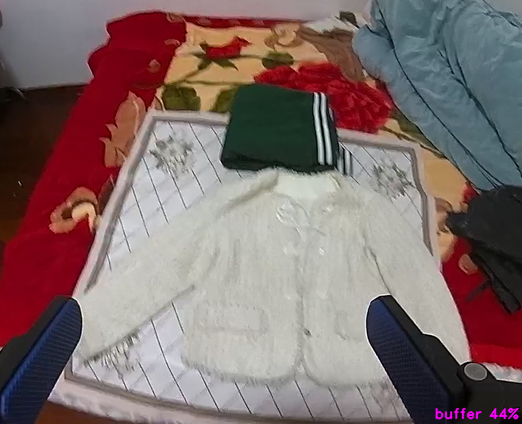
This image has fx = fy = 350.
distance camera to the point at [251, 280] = 29 in
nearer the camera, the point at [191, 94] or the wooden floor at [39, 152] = the point at [191, 94]
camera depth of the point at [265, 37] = 48 in
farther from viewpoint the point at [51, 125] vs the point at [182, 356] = the point at [51, 125]
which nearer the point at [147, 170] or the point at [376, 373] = the point at [376, 373]
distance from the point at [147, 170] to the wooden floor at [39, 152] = 40 in
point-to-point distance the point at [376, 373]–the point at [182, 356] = 15 in
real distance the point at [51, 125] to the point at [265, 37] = 47 in
